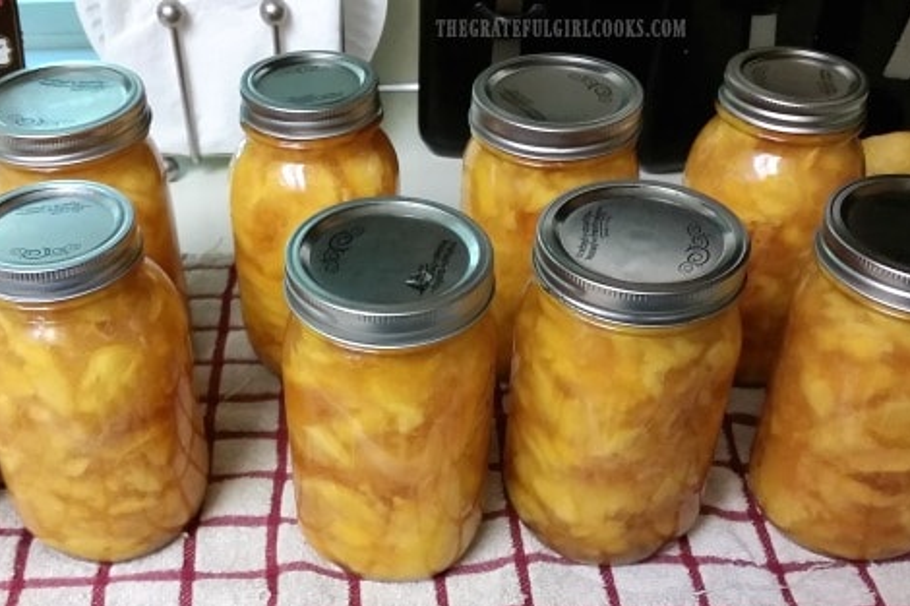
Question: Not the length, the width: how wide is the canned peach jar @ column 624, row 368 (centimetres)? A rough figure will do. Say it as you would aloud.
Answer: ten centimetres

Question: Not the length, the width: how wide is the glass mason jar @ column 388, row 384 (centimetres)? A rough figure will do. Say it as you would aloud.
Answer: nine centimetres

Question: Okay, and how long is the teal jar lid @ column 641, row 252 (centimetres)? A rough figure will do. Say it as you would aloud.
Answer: nine centimetres

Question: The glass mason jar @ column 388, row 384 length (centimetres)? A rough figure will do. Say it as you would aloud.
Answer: seventeen centimetres

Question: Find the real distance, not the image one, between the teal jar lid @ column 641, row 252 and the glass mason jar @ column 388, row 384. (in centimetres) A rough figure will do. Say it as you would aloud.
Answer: thirteen centimetres

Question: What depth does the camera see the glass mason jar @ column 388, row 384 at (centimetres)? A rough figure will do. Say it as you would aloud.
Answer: seventy-seven centimetres

